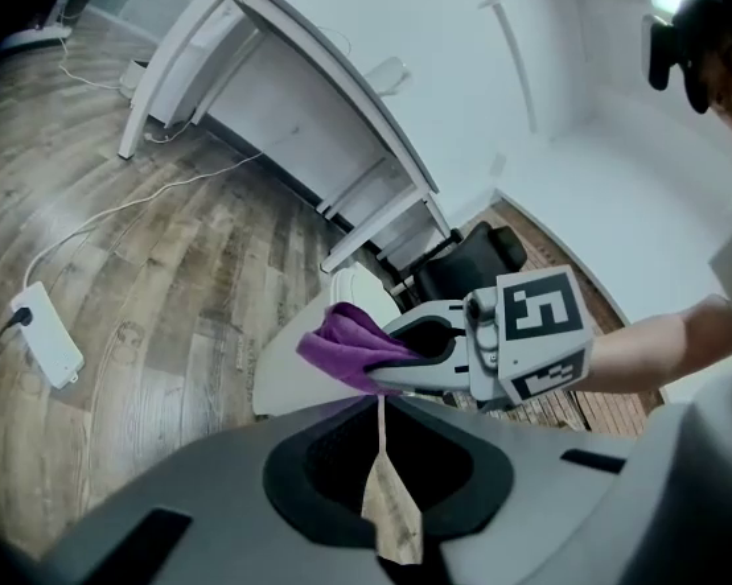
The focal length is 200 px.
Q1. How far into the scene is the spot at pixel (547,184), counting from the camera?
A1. 123.8cm

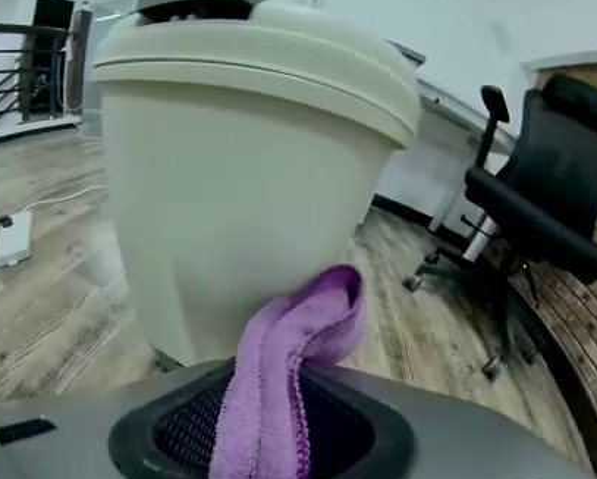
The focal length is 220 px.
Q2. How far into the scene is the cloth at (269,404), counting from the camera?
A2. 7.4cm

